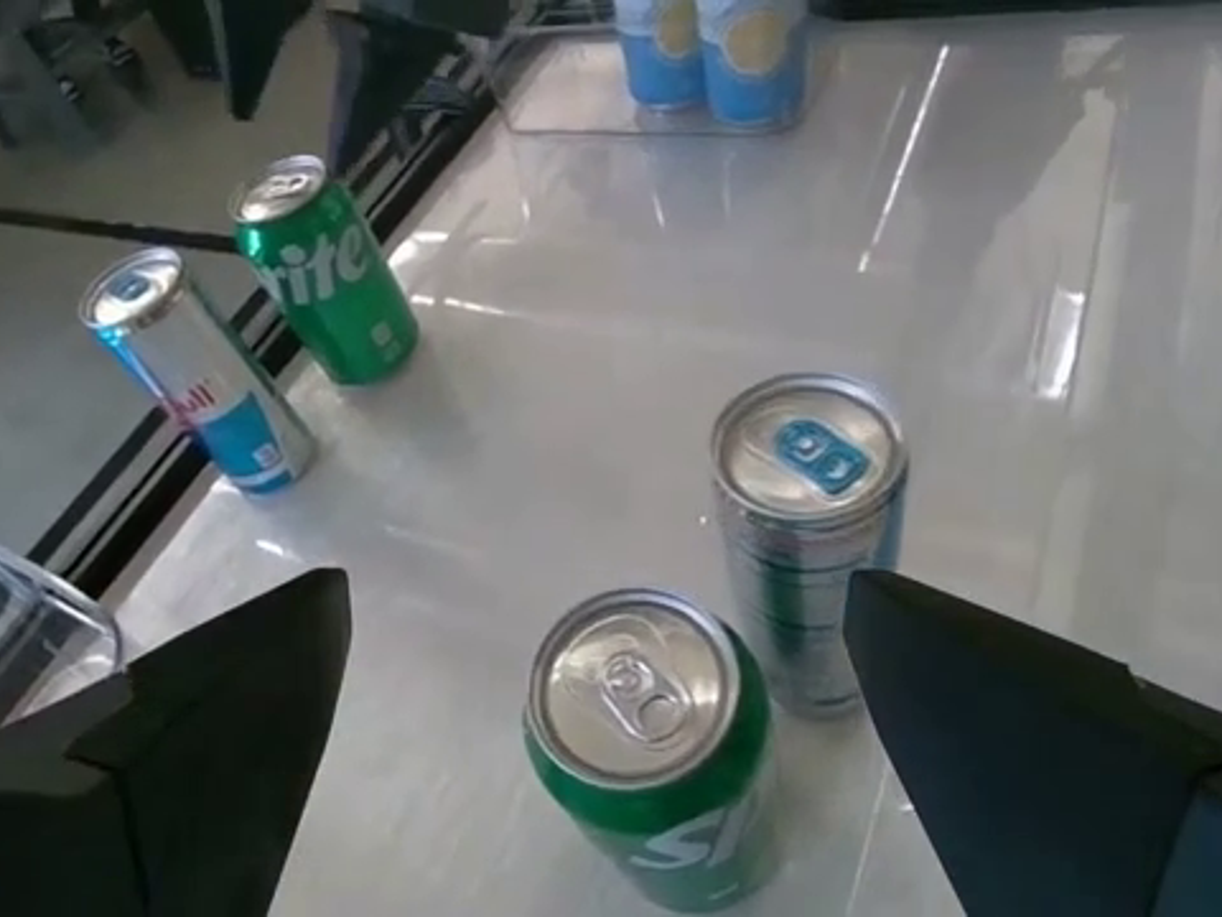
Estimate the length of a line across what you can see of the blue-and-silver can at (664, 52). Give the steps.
True span ≈ 5.2 cm
Opposite edges: (625, 57), (699, 49)
Apparent span = √((699 - 625)² + (57 - 49)²) = 74 px
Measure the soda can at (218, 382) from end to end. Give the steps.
True span ≈ 14.1 cm
Opposite edges: (112, 268), (302, 474)
Apparent span = √((302 - 112)² + (474 - 268)²) = 280 px
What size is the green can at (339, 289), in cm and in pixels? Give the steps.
True span ≈ 12.8 cm
Opposite edges: (263, 175), (393, 370)
Apparent span = √((393 - 263)² + (370 - 175)²) = 234 px
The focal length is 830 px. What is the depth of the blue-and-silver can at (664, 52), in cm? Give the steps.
Depth = focal length · true span / apparent span = 830 · 5.2 / 74 = 58.3 cm
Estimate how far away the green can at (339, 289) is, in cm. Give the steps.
Depth = focal length · true span / apparent span = 830 · 12.8 / 234 = 45.4 cm
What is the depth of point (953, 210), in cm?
45.2
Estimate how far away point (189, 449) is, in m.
0.49
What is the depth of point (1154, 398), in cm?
34.9
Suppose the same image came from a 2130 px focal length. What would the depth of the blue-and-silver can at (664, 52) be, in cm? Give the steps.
Depth = focal length · true span / apparent span = 2130 · 5.2 / 74 = 149.7 cm
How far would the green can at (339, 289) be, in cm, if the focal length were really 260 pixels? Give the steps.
Depth = focal length · true span / apparent span = 260 · 12.8 / 234 = 14.2 cm
